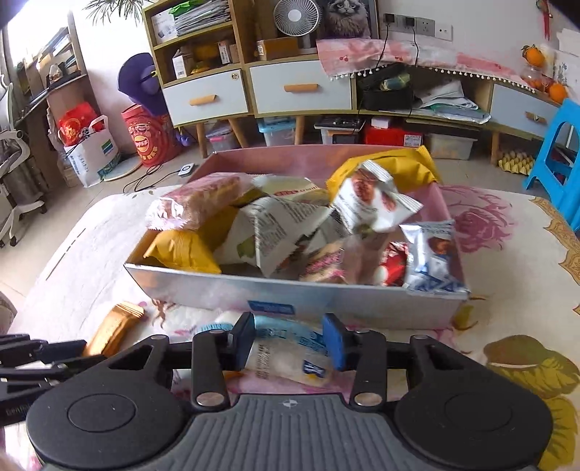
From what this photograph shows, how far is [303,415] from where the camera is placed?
0.168 feet

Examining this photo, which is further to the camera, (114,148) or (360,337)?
(114,148)

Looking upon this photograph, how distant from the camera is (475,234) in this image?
22.6 centimetres

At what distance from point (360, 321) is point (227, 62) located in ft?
3.88

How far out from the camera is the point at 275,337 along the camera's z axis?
0.16 m

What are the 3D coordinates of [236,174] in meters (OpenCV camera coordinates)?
(-0.048, -0.071, 0.224)

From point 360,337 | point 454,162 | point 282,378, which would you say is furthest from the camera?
point 454,162

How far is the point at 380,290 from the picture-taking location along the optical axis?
0.477 feet

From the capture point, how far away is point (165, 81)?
34.62 inches

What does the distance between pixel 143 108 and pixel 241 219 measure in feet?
4.14

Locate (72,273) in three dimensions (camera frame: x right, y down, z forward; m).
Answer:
(-0.290, 0.023, 0.269)

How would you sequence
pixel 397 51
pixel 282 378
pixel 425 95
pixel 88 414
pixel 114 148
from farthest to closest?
pixel 114 148 → pixel 425 95 → pixel 397 51 → pixel 282 378 → pixel 88 414

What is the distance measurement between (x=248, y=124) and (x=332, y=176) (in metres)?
0.96

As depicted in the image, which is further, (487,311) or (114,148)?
(114,148)

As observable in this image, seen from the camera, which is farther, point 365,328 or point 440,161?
point 440,161

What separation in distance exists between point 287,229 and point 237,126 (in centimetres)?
101.8

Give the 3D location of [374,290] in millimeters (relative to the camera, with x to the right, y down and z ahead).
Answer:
(47, 19, 147)

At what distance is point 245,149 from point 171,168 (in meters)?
1.05

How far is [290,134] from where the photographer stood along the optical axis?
1.05 metres

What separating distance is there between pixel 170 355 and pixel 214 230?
0.452 feet

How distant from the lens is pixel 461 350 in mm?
154

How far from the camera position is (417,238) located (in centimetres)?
15.3

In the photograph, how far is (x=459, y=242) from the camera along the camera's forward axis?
22.4 cm
